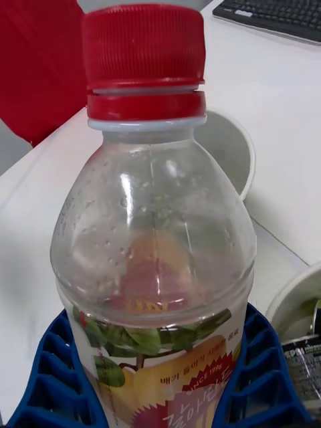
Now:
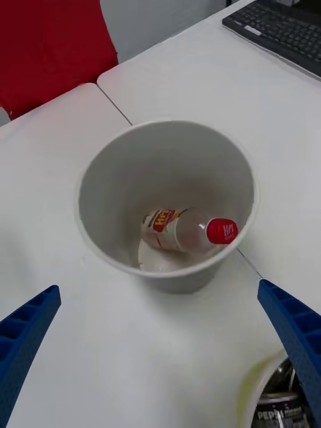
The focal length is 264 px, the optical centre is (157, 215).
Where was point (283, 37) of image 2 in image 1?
[275, 12]
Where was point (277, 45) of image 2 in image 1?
[270, 21]
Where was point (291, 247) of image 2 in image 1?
[310, 212]
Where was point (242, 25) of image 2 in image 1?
[232, 10]
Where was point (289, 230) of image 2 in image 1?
[306, 196]
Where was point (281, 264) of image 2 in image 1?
[302, 230]
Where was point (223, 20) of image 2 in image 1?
[213, 10]
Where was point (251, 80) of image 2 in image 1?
[248, 61]
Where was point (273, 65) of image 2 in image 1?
[269, 42]
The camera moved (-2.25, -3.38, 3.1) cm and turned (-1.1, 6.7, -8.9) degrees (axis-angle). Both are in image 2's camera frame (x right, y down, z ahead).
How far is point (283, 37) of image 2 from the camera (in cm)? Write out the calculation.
Match in image 1: (275, 12)
Lens distortion: too large to triangulate
Estimated depth ≈ 70.4 cm
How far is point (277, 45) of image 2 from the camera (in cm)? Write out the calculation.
Match in image 1: (270, 21)
Lens distortion: too large to triangulate
Estimated depth ≈ 69.4 cm
